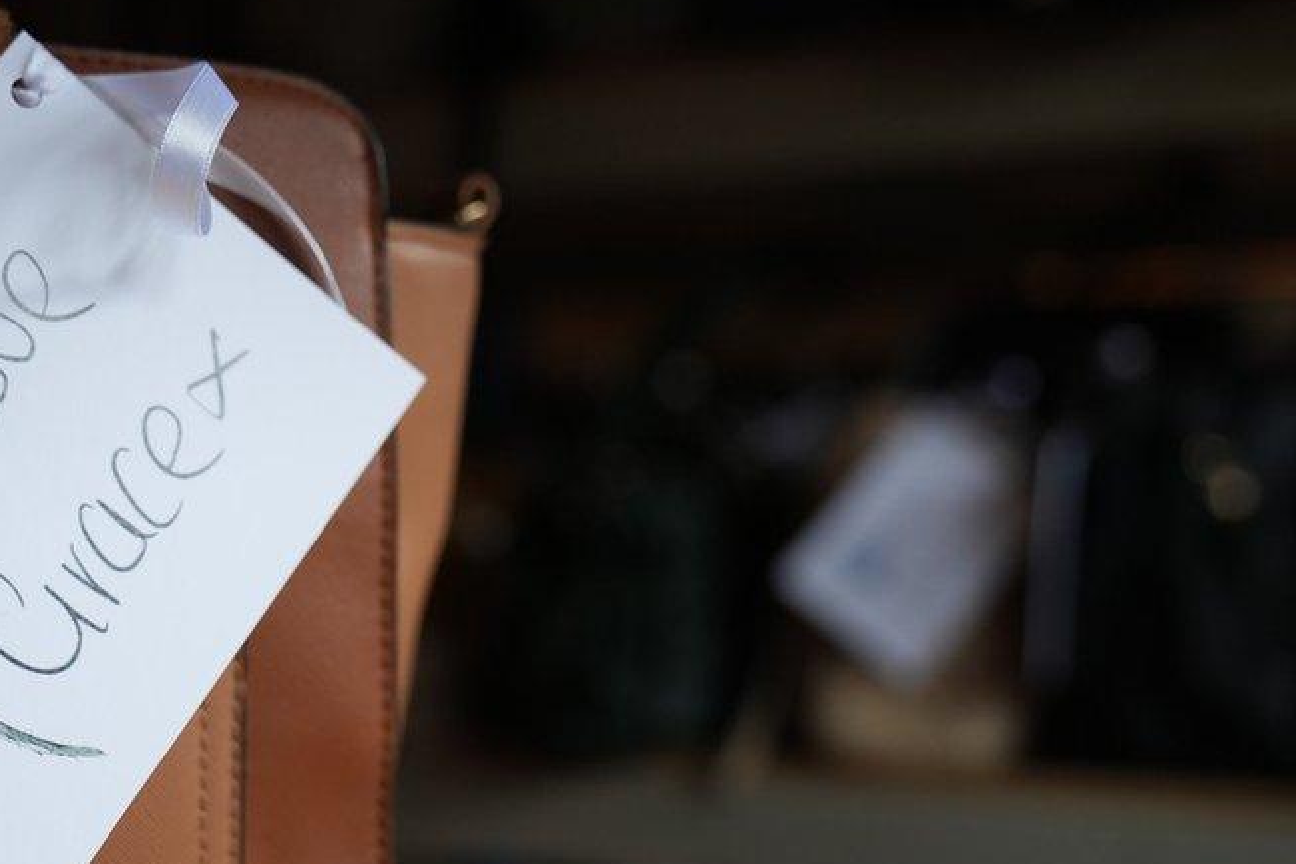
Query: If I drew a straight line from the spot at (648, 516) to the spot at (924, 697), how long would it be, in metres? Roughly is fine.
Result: 0.19
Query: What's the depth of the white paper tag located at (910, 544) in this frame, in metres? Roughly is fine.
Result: 1.17
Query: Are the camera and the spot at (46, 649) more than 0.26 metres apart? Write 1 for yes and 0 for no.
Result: 1
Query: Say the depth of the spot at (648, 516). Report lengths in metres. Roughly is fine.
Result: 1.18
